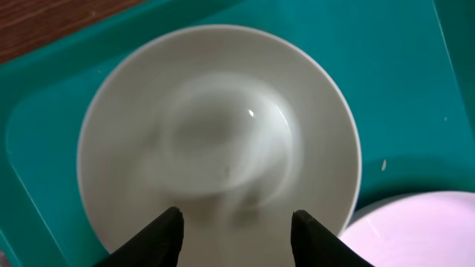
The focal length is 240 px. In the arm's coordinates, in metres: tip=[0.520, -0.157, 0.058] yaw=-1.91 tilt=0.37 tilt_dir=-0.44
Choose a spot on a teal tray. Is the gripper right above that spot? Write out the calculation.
Teal tray: at (373, 40)
Spot straight below the gripper: (234, 181)
Offset right in the picture ≈ 0.083 m
Offset up in the picture ≈ 0.086 m
Picture right, in the arm's axes = (cos(yaw), sin(yaw)) = (cos(-1.91), sin(-1.91)) = (-0.333, -0.943)
Picture up, in the arm's axes = (-sin(yaw), cos(yaw)) = (0.943, -0.333)
Move = offset right × picture right + offset up × picture up = 0.083 × (-0.333, -0.943) + 0.086 × (0.943, -0.333) = (0.053, -0.107) m
Goal = tip + move = (0.520, -0.157) + (0.053, -0.107) = (0.573, -0.264) m
Distance to move = √(0.053² + (-0.107)²) = 0.119 m
Lined up (within 0.02 m)? 0.119 ≥ 0.02, so no
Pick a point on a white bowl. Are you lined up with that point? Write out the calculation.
White bowl: at (218, 137)
Spot straight below the gripper: (234, 181)
Offset right in the picture ≈ -0.009 m
Offset up in the picture ≈ 0.026 m
Picture right, in the arm's axes = (cos(yaw), sin(yaw)) = (cos(-1.91), sin(-1.91)) = (-0.333, -0.943)
Picture up, in the arm's axes = (-sin(yaw), cos(yaw)) = (0.943, -0.333)
Move = offset right × picture right + offset up × picture up = -0.009 × (-0.333, -0.943) + 0.026 × (0.943, -0.333) = (0.028, 0.000) m
Goal = tip + move = (0.520, -0.157) + (0.028, 0.000) = (0.548, -0.157) m
Distance to move = √(0.028² + 0.000²) = 0.028 m
Lined up (within 0.02 m)? 0.028 ≥ 0.02, so no
